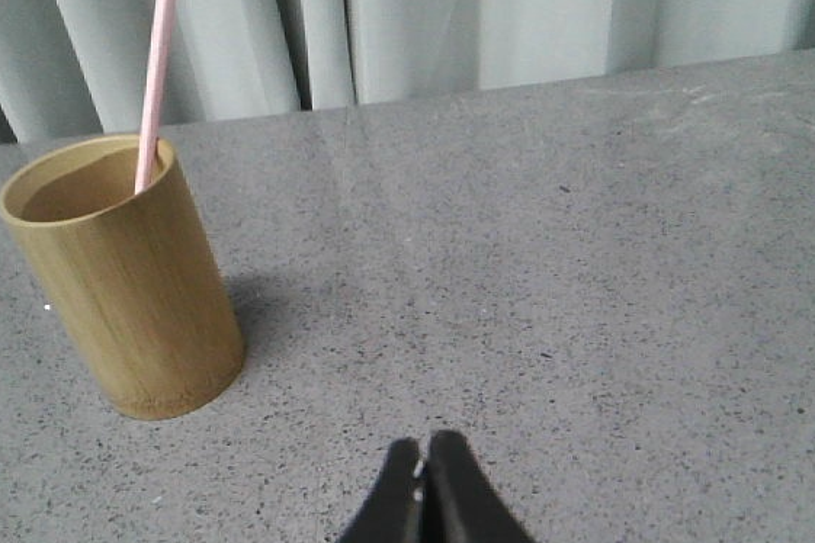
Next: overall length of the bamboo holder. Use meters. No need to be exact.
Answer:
0.15
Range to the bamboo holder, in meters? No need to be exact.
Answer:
0.32
